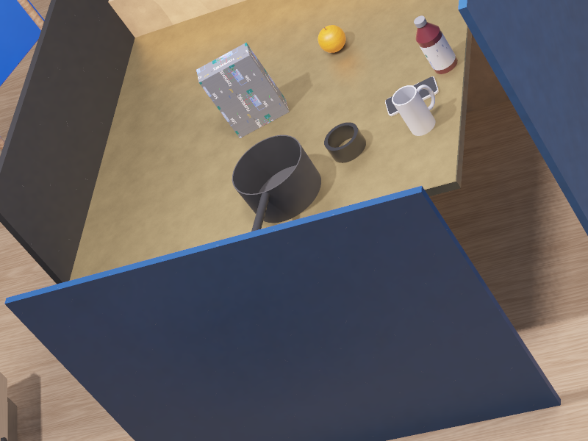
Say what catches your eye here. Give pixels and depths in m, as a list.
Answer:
- pot (276, 179): 4.407 m
- mug (414, 109): 4.190 m

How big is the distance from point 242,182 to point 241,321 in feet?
1.202

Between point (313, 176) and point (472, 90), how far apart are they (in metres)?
1.093

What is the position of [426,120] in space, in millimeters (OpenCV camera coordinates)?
(331, -250, 4224)

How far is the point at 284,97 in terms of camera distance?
461.2 centimetres

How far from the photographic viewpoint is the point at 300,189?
13.927 feet

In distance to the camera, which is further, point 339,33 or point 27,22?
point 27,22

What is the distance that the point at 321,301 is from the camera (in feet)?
13.611

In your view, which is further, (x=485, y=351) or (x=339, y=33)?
(x=339, y=33)

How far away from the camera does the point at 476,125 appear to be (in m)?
5.219

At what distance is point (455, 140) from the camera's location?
4.173m

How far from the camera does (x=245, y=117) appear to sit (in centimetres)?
456.8

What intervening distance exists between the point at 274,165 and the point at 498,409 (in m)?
0.857

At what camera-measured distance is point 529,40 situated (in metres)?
4.034

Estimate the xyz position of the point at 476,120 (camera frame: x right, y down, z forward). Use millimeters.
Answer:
(564, -307, 5232)

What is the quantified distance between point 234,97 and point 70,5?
693 mm

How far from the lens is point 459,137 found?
417.4cm

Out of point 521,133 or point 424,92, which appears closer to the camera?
point 424,92
